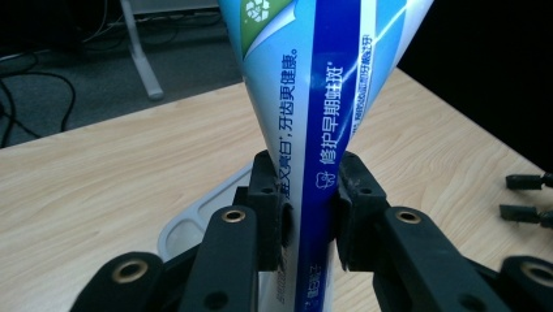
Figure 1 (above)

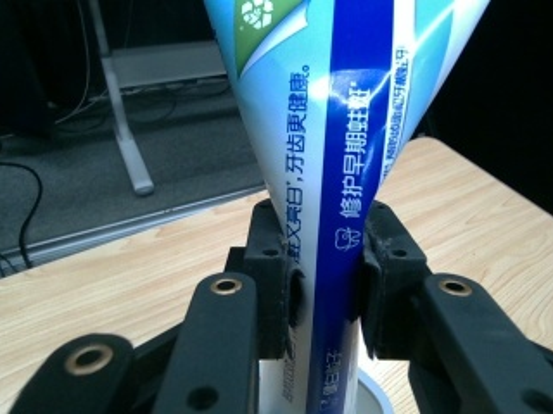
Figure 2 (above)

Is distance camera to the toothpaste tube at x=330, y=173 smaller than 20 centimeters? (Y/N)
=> Y.
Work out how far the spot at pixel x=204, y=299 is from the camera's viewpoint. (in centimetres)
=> It's about 6.7 centimeters away.
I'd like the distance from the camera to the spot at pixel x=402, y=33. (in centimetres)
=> Close to 6.8 centimeters.
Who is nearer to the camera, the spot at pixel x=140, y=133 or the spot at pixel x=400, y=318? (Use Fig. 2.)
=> It's the spot at pixel x=400, y=318.
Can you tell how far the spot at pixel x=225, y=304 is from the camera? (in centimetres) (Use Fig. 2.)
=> Maybe 6.6 centimeters.
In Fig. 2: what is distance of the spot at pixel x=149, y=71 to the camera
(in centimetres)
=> Maybe 146.3 centimeters.
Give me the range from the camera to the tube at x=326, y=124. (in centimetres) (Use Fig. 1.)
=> Approximately 7.6 centimeters.
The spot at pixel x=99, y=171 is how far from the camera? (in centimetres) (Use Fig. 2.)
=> 145.6 centimeters from the camera.
